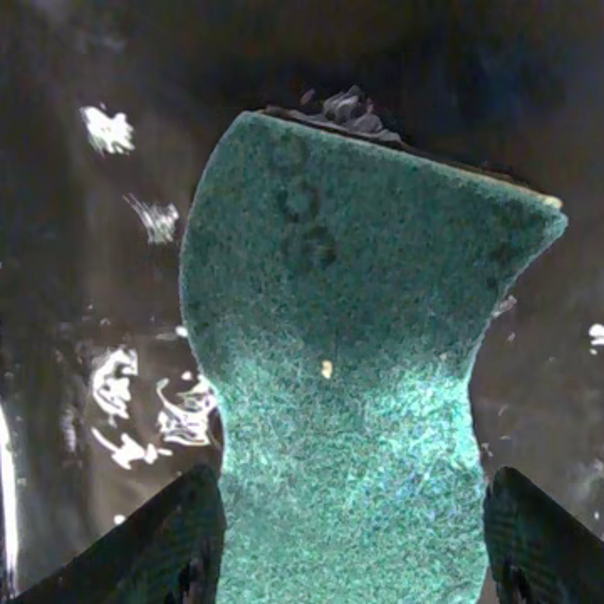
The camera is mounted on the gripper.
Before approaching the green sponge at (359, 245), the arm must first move 0.2 cm right and 3.7 cm up.
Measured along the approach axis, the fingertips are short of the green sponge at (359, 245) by 2.4 cm.
